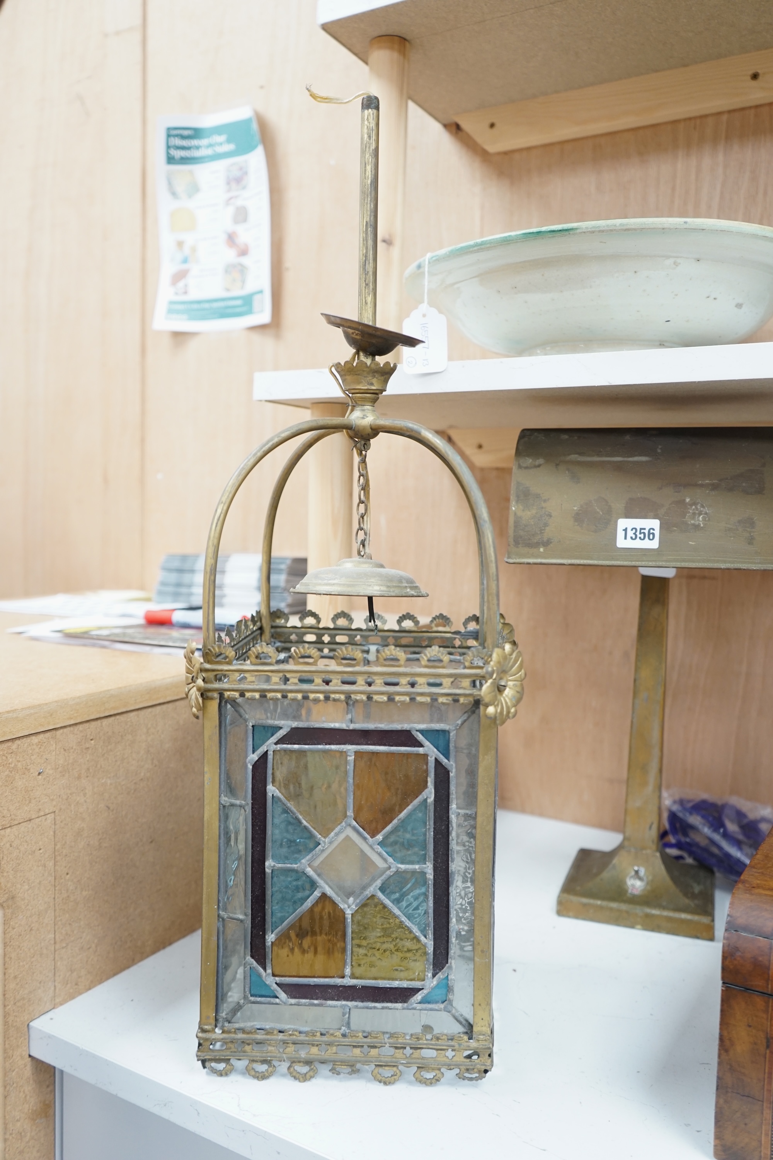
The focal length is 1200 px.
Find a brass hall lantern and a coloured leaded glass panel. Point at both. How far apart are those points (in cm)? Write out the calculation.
Brass hall lantern: at (354, 783), depth ≈ 98.6 cm
Coloured leaded glass panel: at (350, 865), depth ≈ 98.9 cm
Gap in the image plane ≈ 6.8 cm
Depth gap = 98.9 - 98.6 = 0.3 cm
Straight-line distance = √(gap in the image plane² + depth gap²) = √(6.8² + 0.3²) = 6.8 cm
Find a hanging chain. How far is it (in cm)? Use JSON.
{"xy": [363, 502], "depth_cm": 109.0}
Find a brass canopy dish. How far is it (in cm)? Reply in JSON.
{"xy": [360, 580], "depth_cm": 99.0}
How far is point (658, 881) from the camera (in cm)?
131.1
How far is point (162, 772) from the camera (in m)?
1.217
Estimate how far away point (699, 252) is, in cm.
106.3
